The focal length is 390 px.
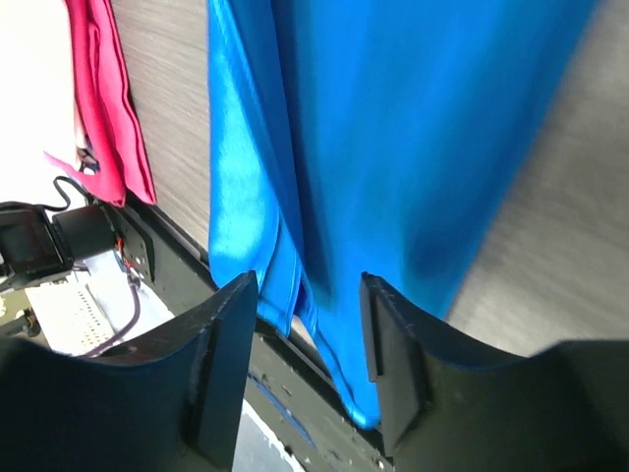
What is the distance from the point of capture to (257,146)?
188 mm

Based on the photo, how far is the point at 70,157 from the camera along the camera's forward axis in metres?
0.38

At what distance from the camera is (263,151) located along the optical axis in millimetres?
187

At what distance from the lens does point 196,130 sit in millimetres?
276

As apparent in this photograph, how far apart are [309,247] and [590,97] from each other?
0.14 meters

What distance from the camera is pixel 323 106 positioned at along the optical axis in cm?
17.2

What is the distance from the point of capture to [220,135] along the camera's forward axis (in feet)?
0.69

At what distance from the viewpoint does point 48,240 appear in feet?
1.38

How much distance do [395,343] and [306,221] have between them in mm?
119

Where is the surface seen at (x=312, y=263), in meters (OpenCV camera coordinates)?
(-0.002, 0.015, 0.210)

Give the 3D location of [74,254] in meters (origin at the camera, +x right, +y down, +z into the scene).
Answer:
(-0.281, 0.021, 0.443)

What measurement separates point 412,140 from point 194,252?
0.28 m

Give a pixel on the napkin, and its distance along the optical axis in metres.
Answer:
(373, 147), 0.162 metres

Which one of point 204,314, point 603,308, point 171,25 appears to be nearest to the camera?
point 204,314

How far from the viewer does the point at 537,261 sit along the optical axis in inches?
5.32

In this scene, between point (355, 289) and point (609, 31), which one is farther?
point (355, 289)

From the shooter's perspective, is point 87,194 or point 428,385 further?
point 87,194

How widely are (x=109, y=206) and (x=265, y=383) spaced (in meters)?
0.29
